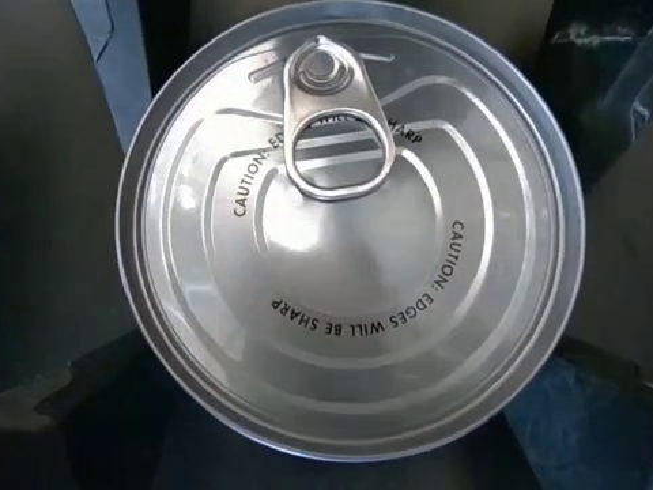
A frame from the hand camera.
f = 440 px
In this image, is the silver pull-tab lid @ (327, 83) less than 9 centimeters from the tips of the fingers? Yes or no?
Yes.
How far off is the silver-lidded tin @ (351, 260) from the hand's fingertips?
Measured at the fingertips, my distance to the silver-lidded tin @ (351, 260) is 3.2 centimeters.
